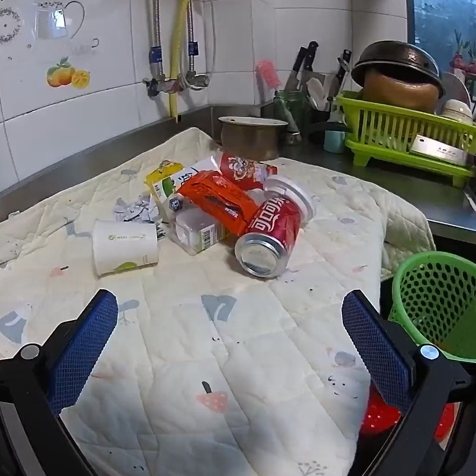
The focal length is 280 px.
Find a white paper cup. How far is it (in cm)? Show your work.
Pixel: (123, 246)
Opposite edges: (123, 221), (127, 270)
Apparent size = √((127 - 123)² + (270 - 221)²) = 49 px
Actual size ≈ 6.2 cm
Depth = focal length · actual size / apparent size = 280 · 6.2 / 49 = 35.4 cm
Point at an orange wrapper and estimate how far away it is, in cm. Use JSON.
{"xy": [216, 200], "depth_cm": 35.9}
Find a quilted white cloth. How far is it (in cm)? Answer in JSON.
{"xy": [181, 351], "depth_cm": 24.7}
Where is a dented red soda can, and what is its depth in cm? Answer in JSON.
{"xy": [269, 238], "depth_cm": 30.6}
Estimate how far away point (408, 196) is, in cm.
52.6
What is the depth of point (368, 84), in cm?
60.6
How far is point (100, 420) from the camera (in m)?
0.17
